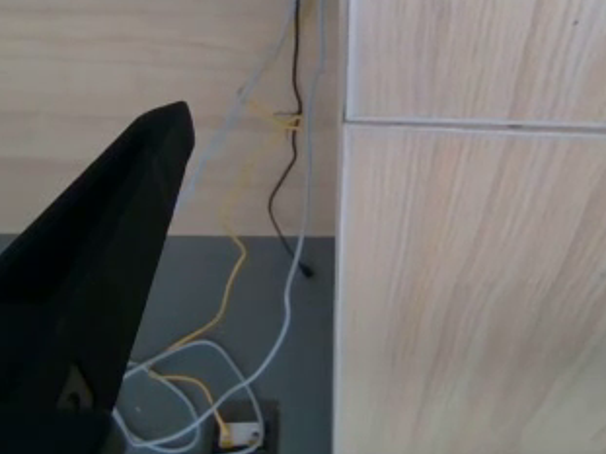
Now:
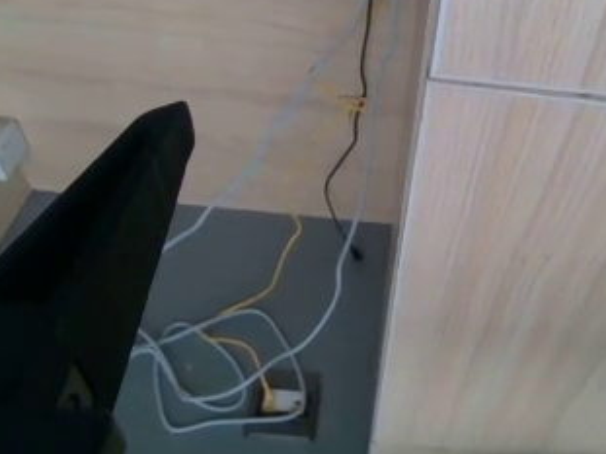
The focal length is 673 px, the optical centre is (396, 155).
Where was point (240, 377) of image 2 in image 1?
[193, 414]
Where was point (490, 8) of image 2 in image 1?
[403, 45]
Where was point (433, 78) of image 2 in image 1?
[350, 121]
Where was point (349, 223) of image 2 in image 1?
[296, 241]
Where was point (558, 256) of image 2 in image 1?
[503, 283]
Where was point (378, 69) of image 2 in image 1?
[312, 83]
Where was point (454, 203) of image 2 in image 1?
[389, 242]
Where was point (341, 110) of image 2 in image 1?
[277, 128]
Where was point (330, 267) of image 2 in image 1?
[278, 291]
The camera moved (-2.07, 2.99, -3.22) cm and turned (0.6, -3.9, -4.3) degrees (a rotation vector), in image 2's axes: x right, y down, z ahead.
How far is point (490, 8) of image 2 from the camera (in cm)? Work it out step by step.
In image 1: (403, 45)
Lens distortion: small
Corrected for the turn = (403, 45) rotated by (-0.6, 3.9, 4.3) degrees = (457, 54)
Shift in y = 54 - 8 = 46 px
Pixels from centre = 54 - 155 = -101 px
Depth = (focal length × move down - pixels from centre × move ahead) / shift = (673 × 2.99 - (-101) × (-3.22)) / 46 = (2012.27 - 325.22) / 46 = 1687.05 / 46 = 36.7 cm
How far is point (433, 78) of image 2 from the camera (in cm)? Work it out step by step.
In image 1: (350, 121)
Lens distortion: small
Corrected for the turn = (350, 121) rotated by (-0.6, 3.9, 4.3) degrees = (398, 126)
Shift in y = 126 - 78 = 48 px
Pixels from centre = 126 - 155 = -29 px
Depth = (focal length × move down - pixels from centre × move ahead) / shift = (673 × 2.99 - (-29) × (-3.22)) / 48 = (2012.27 - 93.38) / 48 = 1918.89 / 48 = 40.0 cm
